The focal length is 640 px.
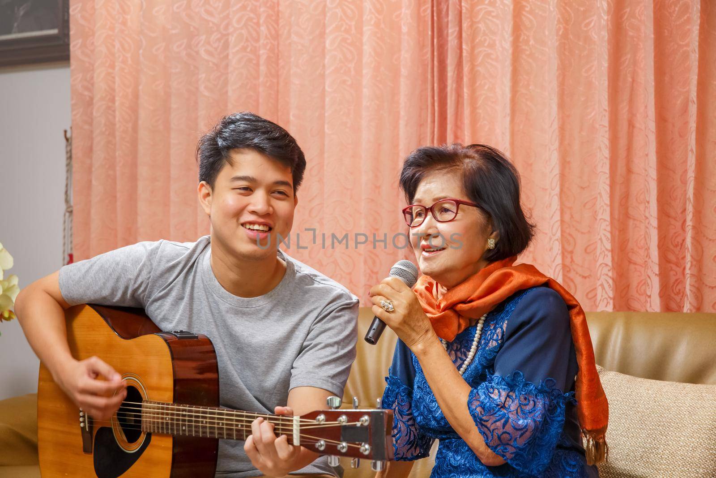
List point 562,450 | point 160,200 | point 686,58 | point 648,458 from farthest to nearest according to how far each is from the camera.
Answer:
point 160,200 > point 686,58 > point 648,458 > point 562,450

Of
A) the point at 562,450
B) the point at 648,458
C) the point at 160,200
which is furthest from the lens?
the point at 160,200

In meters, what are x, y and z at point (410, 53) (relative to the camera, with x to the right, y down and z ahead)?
(0.21, -0.76, 2.62)

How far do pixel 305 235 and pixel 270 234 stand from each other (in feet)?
3.76

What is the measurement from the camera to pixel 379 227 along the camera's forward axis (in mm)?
2676

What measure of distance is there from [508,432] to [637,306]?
146 cm

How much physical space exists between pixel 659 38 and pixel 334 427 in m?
2.01

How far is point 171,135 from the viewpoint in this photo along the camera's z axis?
296cm

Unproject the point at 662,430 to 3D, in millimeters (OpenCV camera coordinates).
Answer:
(830, 523, 1745)

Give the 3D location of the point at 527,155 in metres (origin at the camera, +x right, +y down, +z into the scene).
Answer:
(0.67, -0.33, 2.52)

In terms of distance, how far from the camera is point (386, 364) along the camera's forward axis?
2.45 meters

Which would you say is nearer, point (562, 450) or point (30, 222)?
point (562, 450)

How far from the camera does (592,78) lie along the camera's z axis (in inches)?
96.4

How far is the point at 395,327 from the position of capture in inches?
51.8

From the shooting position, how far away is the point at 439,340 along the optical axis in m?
1.34

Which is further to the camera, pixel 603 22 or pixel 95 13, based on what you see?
pixel 95 13

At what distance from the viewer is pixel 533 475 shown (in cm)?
126

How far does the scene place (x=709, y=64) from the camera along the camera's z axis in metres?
2.33

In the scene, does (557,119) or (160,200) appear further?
(160,200)

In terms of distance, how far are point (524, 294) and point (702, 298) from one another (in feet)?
4.34

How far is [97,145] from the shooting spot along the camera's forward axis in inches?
122

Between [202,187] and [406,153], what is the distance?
3.54 ft

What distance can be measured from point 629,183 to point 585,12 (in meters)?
0.68
